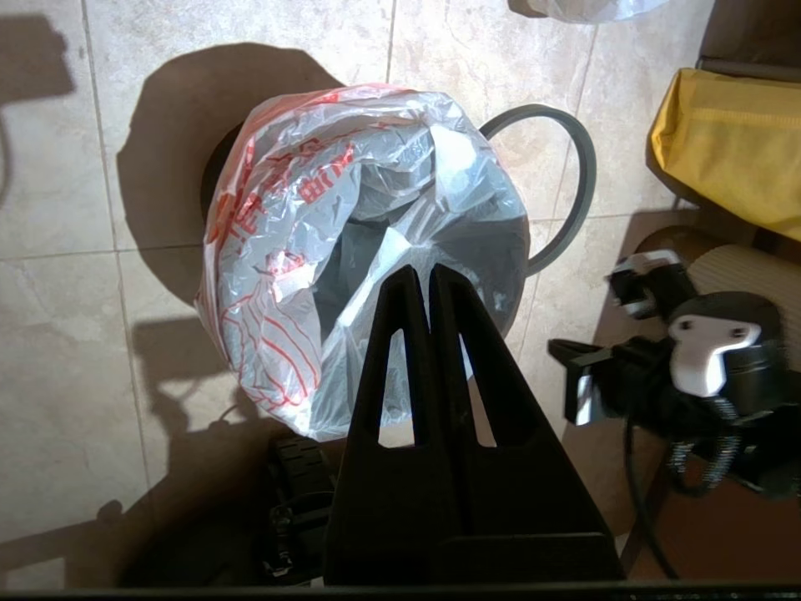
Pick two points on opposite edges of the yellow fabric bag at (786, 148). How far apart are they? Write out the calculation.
Real size ≈ 19.3 cm
Opposite edges: (776, 231), (794, 83)
Size in the image = √((794 - 776)² + (231 - 83)²) = 149 px
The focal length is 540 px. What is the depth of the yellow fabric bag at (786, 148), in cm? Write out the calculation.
Distance = focal length × real size / size in the image = 540 × 19.3 / 149 = 69.9 cm
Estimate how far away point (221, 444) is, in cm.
75.4
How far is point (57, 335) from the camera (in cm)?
59.8
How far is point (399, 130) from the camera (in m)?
0.350
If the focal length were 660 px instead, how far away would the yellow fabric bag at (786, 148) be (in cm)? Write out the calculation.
Distance = focal length × real size / size in the image = 660 × 19.3 / 149 = 85.5 cm
